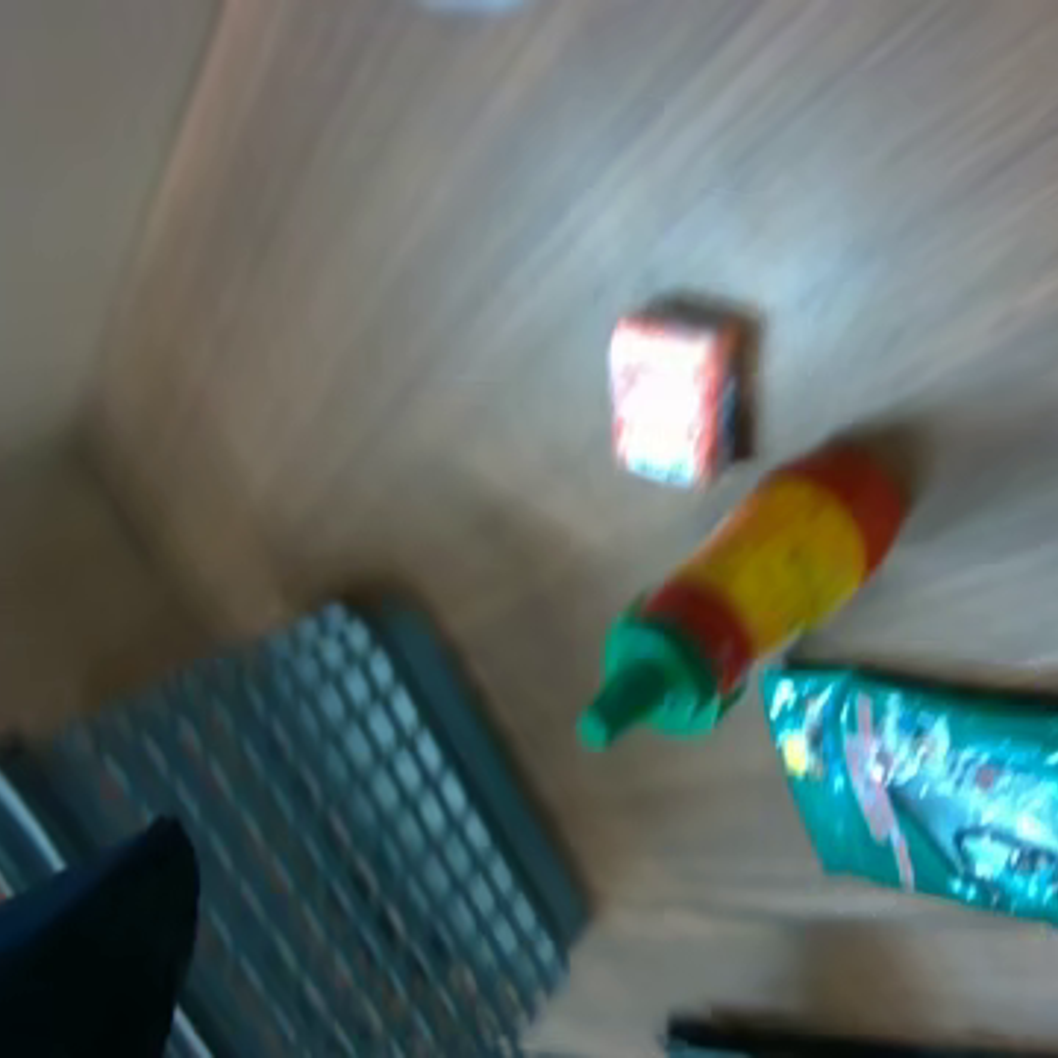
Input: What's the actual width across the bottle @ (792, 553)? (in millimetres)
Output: about 44 mm
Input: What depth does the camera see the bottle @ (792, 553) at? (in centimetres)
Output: about 35.1 cm
